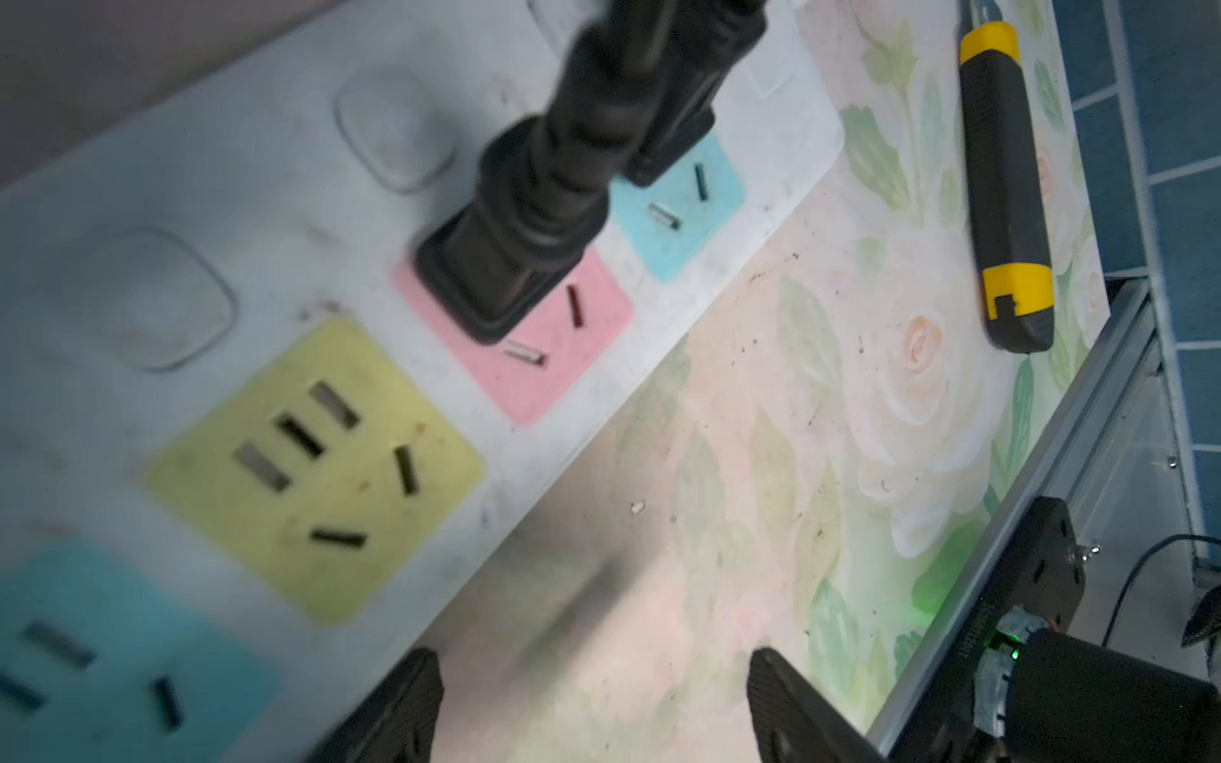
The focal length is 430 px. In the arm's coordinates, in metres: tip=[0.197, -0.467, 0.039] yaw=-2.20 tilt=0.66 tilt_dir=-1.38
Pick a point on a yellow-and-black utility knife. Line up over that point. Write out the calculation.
Yellow-and-black utility knife: at (1003, 185)
Where the gripper would land: (561, 612)
Offset right in the image ≈ 0.209 m
Offset up in the image ≈ 0.143 m
Image right, in the arm's axes = (cos(yaw), sin(yaw)) = (cos(-2.20), sin(-2.20)) = (-0.589, -0.808)
Image up, in the arm's axes = (-sin(yaw), cos(yaw)) = (0.808, -0.589)
Move = offset right · image right + offset up · image up = 0.209 · (-0.589, -0.808) + 0.143 · (0.808, -0.589) = (-0.008, -0.253) m
Target = tip + move = (0.197, -0.467) + (-0.008, -0.253) = (0.189, -0.720) m
Distance to move = √((-0.008)² + (-0.253)²) = 0.253 m
Lined up before the move (within 0.02 m)? 0.253 ≥ 0.02, so no
